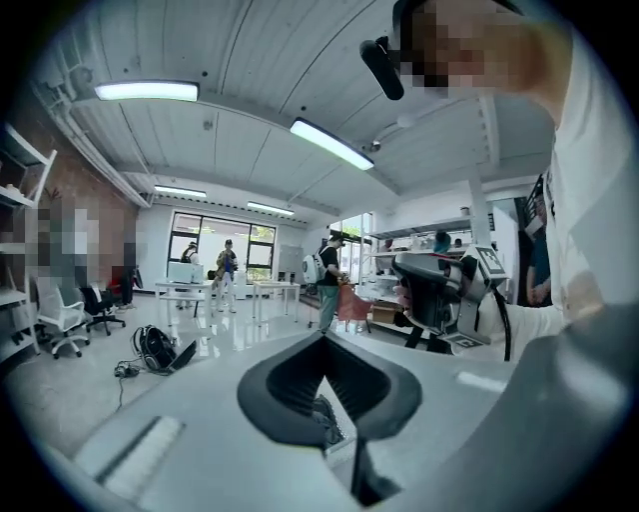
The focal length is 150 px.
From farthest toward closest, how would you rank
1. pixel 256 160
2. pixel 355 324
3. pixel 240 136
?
pixel 355 324 > pixel 256 160 > pixel 240 136

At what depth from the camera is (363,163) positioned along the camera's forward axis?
5.908 feet

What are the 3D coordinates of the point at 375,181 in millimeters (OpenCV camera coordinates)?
(996, -1366, 2488)

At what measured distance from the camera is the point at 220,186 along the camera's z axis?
269.4cm

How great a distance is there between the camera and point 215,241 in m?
4.215

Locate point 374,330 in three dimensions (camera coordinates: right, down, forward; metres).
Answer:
(1.025, 1.414, 2.616)

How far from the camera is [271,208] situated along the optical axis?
3.524m

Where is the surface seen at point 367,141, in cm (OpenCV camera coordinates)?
(65.9, -162.4, 177.3)

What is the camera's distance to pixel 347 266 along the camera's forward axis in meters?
7.216

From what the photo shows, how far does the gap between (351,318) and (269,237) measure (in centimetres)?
427.7

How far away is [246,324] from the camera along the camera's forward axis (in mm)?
2533

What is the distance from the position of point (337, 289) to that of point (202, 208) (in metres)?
4.650

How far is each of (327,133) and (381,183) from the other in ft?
5.088

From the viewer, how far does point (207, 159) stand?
2.058 metres

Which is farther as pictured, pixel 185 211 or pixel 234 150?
pixel 185 211

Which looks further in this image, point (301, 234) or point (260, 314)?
point (301, 234)

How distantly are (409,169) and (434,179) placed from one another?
1.940 feet

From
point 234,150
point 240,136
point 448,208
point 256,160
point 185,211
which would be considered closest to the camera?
point 240,136

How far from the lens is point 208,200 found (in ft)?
12.373

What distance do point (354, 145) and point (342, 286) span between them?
2.149m

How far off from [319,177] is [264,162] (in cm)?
109.2

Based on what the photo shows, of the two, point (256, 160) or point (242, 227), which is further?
point (242, 227)

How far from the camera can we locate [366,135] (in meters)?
1.669
